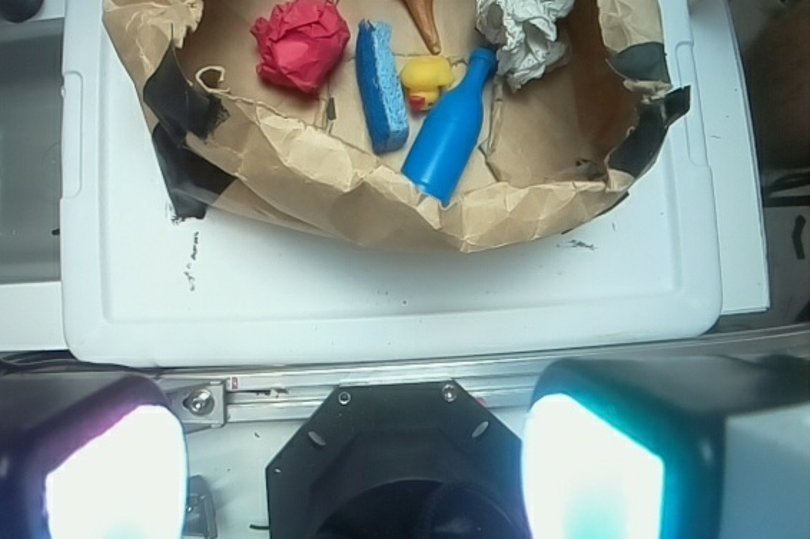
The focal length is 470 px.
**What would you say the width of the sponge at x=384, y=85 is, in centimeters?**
Approximately 2.4cm.

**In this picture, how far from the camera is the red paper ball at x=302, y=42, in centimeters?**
Approximately 25.3cm.

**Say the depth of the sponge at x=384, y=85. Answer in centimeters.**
Approximately 26.9cm.

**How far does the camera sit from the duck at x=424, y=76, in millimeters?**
Approximately 275mm.

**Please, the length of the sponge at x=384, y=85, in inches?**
Approximately 3.0in.

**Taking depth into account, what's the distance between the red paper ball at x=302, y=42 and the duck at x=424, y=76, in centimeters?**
Approximately 7.4cm.

